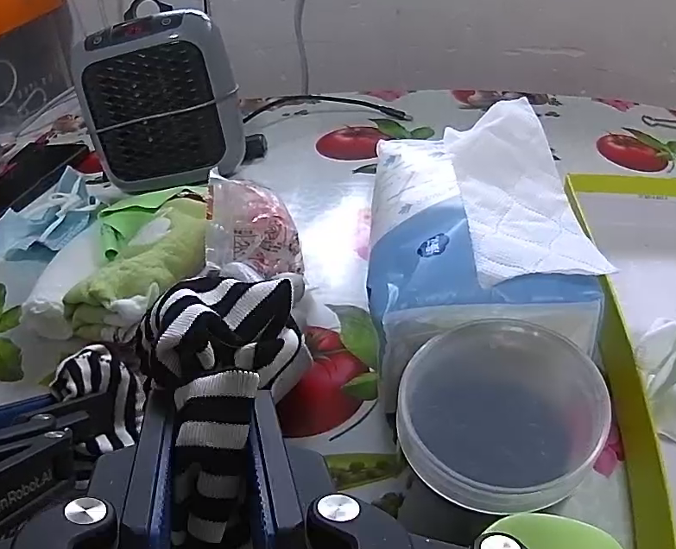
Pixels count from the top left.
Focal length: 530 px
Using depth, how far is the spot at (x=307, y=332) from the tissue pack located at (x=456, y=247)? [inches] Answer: 4 inches
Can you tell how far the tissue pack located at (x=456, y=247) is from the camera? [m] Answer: 0.19 metres
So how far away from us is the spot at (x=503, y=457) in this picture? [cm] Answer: 14 centimetres
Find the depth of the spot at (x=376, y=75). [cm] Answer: 64 centimetres
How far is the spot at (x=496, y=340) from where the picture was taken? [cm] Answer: 17 centimetres
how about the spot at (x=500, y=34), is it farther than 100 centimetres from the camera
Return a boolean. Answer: false
